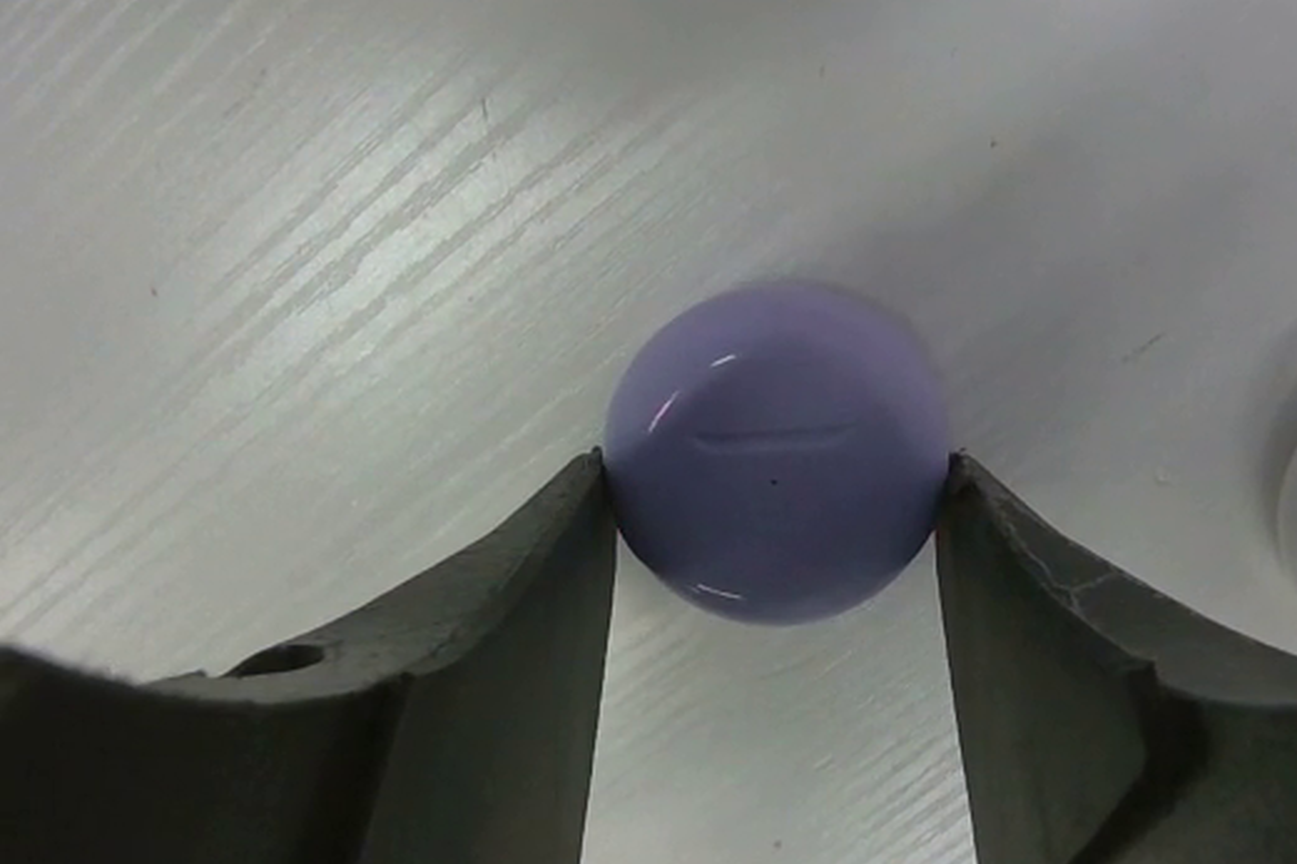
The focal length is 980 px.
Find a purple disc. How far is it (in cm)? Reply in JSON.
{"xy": [777, 446], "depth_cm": 13.0}
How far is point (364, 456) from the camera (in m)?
0.15
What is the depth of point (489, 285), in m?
0.15
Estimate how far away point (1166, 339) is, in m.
0.15
